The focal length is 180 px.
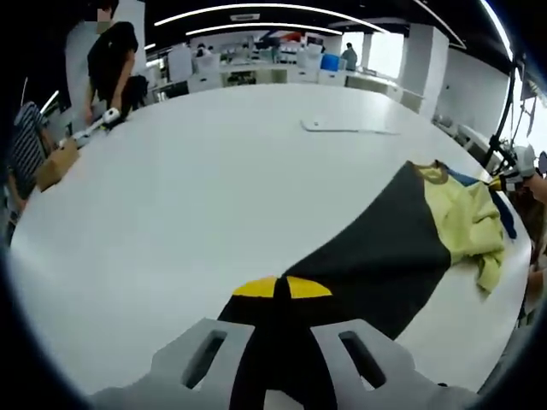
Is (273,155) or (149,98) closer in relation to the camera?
(273,155)

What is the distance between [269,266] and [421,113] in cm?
412.7

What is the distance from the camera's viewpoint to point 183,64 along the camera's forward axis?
1.393 m

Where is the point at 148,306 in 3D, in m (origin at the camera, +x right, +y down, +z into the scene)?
(-0.128, 0.102, 0.116)

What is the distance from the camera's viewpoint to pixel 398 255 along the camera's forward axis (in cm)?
14.8

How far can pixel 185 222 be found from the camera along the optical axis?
19.0 cm

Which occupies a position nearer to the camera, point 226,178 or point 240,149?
point 226,178

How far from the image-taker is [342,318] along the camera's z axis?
0.063 metres

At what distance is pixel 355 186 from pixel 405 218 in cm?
8.4

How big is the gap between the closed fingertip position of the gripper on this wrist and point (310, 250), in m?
0.055

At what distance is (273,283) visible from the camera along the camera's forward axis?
3.97 inches

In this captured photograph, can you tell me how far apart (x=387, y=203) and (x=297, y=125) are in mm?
264

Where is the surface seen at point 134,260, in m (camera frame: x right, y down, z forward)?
(-0.167, 0.069, 0.147)

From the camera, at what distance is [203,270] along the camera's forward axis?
0.497 feet

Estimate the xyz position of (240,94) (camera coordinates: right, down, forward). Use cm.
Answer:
(-16.8, -44.7, 65.0)

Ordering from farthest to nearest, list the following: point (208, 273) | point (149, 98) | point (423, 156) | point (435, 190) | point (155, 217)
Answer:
1. point (149, 98)
2. point (423, 156)
3. point (435, 190)
4. point (155, 217)
5. point (208, 273)

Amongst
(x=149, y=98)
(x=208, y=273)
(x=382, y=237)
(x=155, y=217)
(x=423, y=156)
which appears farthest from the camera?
(x=149, y=98)

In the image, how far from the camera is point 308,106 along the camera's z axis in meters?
0.505

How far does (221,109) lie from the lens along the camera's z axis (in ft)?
1.612

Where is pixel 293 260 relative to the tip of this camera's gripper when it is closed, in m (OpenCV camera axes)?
(0.015, 0.006, 0.038)

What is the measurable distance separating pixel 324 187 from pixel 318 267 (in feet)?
0.390

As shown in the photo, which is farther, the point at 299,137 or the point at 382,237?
the point at 299,137

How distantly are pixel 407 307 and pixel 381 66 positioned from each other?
5762 millimetres

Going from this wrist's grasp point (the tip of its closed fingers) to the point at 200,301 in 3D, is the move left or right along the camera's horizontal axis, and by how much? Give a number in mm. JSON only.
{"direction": "left", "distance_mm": 68}

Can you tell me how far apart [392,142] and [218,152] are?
388mm

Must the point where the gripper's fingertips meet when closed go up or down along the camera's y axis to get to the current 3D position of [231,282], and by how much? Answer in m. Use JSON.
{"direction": "down", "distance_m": 0.022}

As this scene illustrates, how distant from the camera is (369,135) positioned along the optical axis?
37.0 cm
